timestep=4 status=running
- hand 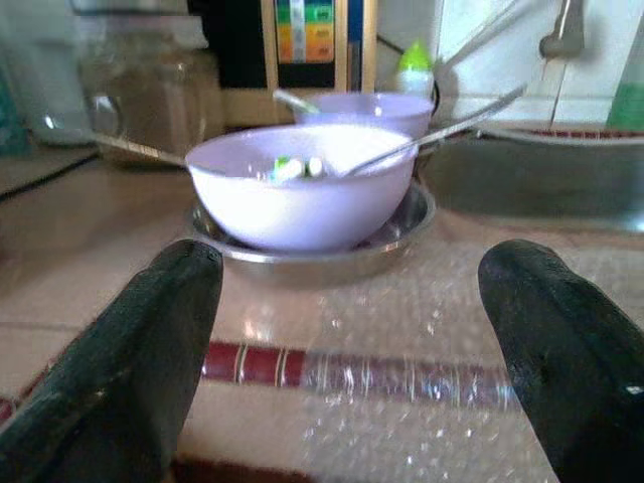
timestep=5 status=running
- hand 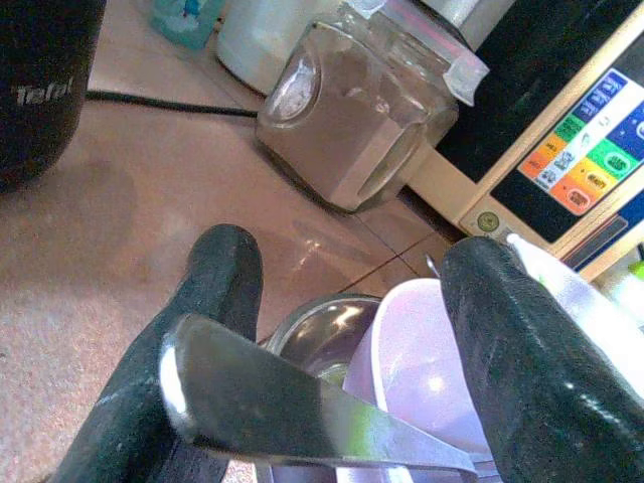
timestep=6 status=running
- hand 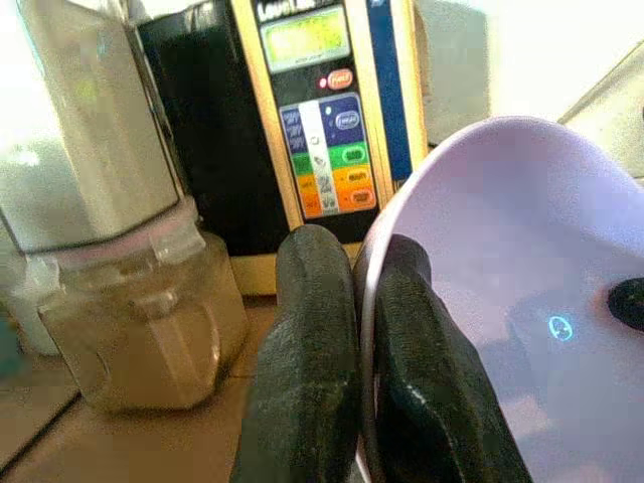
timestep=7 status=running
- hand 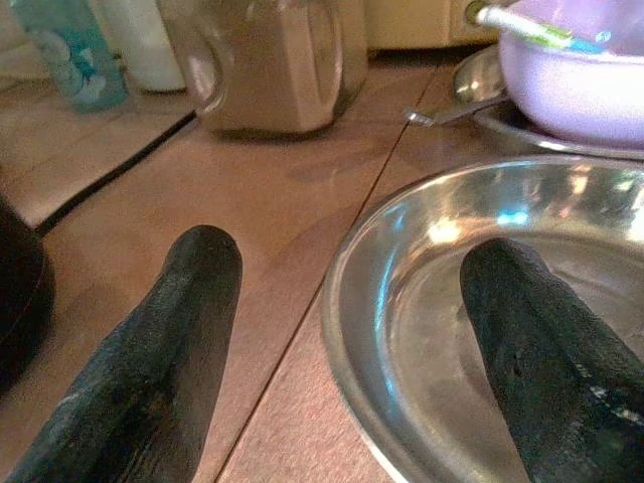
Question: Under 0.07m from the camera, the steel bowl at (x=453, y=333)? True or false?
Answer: False

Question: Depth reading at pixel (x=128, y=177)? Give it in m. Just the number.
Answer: 0.297

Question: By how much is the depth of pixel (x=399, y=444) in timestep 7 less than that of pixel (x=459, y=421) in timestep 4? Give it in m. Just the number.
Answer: 0.082

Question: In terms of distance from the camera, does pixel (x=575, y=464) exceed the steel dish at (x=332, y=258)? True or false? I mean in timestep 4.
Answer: False

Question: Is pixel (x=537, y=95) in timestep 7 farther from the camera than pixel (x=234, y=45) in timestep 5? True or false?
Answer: False

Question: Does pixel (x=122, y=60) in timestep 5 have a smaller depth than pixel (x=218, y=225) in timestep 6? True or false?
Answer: True

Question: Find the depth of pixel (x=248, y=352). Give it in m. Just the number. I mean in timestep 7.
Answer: 0.167

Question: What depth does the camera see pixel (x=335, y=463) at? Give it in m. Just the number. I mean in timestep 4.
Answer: 0.199

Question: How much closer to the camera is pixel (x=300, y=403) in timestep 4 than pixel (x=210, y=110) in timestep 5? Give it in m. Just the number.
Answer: 0.142

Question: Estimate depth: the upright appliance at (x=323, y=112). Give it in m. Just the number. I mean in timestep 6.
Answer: 0.332

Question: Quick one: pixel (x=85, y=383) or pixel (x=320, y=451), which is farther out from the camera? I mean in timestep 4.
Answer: pixel (x=320, y=451)

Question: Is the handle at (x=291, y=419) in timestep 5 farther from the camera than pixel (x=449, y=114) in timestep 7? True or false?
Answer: False

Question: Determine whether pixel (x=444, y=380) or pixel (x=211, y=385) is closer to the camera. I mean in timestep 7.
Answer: pixel (x=211, y=385)

